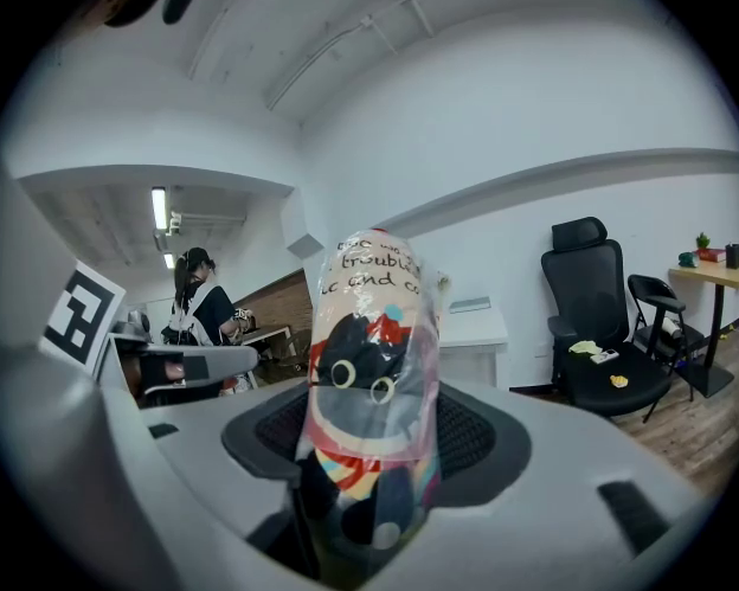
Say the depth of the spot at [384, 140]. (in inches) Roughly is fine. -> 42 inches
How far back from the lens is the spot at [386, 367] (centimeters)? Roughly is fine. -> 7 centimeters
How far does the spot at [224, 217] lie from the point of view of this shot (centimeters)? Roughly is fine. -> 263 centimeters
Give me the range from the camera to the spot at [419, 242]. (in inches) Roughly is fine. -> 50 inches
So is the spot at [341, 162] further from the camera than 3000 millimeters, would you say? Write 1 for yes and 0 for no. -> 0
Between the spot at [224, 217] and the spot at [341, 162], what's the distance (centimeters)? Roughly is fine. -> 282 centimeters
